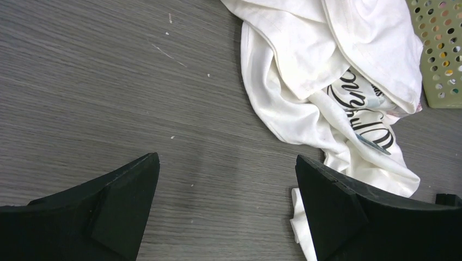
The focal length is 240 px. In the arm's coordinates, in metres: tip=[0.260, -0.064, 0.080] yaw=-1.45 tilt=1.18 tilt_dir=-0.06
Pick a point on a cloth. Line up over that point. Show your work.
Cloth: pixel (331, 54)
Spot straight below the gripper: (196, 170)
Gap right in the picture ≈ 0.128 m
Gap up in the picture ≈ 0.122 m
Picture right, in the arm's axes = (cos(yaw), sin(yaw)) = (cos(-1.45), sin(-1.45)) = (0.121, -0.993)
Picture up, in the arm's axes = (-sin(yaw), cos(yaw)) = (0.993, 0.121)
Move = gap right * picture right + gap up * picture up = 0.128 * (0.121, -0.993) + 0.122 * (0.993, 0.121) = (0.137, -0.112) m
Target = tip + move = (0.260, -0.064) + (0.137, -0.112) = (0.397, -0.176) m
Distance to move = sqrt(0.137^2 + (-0.112)^2) = 0.177 m
Lined up already (within 0.02 m)? 0.177 >= 0.02, so no
